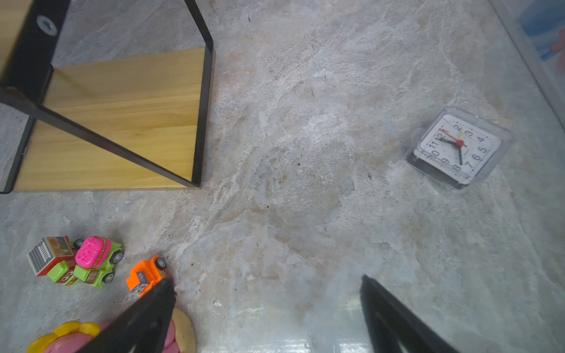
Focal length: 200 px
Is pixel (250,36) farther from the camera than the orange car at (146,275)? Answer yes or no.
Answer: Yes.
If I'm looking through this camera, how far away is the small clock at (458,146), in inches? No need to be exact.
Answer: Estimated at 7 in.
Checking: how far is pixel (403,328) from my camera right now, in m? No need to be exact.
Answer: Somewhere near 0.07 m.
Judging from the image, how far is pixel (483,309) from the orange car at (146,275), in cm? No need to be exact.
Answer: Looks like 31 cm.
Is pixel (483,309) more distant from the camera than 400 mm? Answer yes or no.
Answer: No.
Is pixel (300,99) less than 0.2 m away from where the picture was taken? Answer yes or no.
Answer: No.
